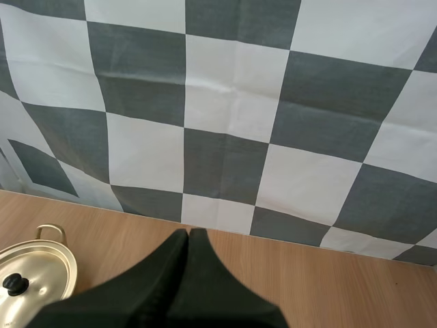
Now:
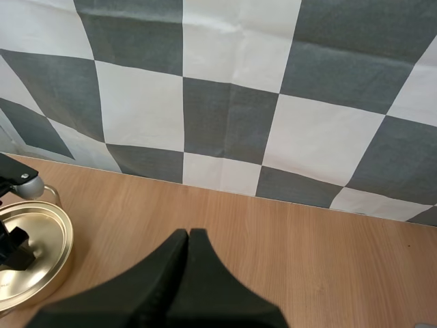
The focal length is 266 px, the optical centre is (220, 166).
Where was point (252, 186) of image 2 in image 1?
[246, 225]
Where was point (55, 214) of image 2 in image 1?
[60, 252]
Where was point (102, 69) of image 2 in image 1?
[112, 120]
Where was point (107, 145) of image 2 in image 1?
[112, 186]
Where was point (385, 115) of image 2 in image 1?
[362, 163]
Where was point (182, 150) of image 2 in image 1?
[181, 191]
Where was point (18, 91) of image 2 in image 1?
[33, 136]
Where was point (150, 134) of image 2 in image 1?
[152, 177]
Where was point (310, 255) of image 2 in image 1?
[302, 293]
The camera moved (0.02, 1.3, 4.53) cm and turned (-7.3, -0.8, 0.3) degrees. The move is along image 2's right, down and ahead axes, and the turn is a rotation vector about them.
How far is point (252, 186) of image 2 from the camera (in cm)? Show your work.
Match in image 1: (246, 225)
Lens distortion: small
Corrected for the turn = (246, 225) rotated by (7.3, 0.8, -0.3) degrees = (249, 190)
Shift in y = 190 - 186 = 4 px, too small to triangulate
Estimated depth ≈ 55.4 cm
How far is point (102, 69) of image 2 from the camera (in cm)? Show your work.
Match in image 1: (112, 120)
Lens distortion: small
Corrected for the turn = (112, 120) rotated by (7.3, 0.8, -0.3) degrees = (113, 85)
Shift in y = 85 - 69 = 16 px
Pixels from centre = 85 - 166 = -81 px
Depth = (focal length * move down - pixels from centre * move ahead) / shift = (266 * 1.3 - (-81) * 4.53) / 16 = (345.8 - (-366.93)) / 16 = 712.73 / 16 = 44.5 cm
